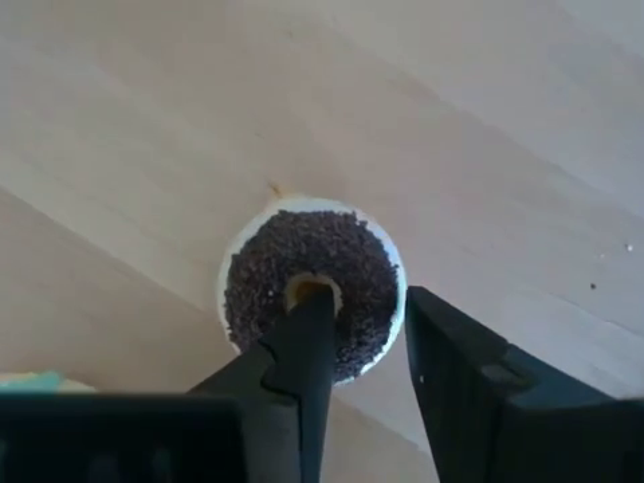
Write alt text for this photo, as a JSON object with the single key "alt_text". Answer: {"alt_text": "A donut with a dark, sprinkled topping on a pale wooden surface, with two black gripper fingers reaching in from below."}
The small chocolate-sprinkled donut located at <311, 285> is how far from pixel <209, 322> in inches? Leave out the unit. Answer: 1.5
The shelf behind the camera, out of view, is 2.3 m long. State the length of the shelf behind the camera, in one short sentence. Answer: The shelf behind the camera is 2.3 m long.
quick q: pixel <50, 357> under 2.2 inches from the cam? Write 1 for yes and 0 for no. Answer: 0
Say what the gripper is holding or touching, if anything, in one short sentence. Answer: The gripper's fingers are placed around one side of a dark-topped donut, but it isn't clear whether they're touching it yet.
I want to know how far pixel <101, 158> is from the camera. [inches] Leave out the unit. Answer: 5.2
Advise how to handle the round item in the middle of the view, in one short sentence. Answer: Grip the donut gently across one side of its ring so that it isn't crushed and the dark topping isn't knocked off.
Which has more distance from the camera: the small chocolate-sprinkled donut located at <311, 285> or pixel <636, 77>? Answer: pixel <636, 77>
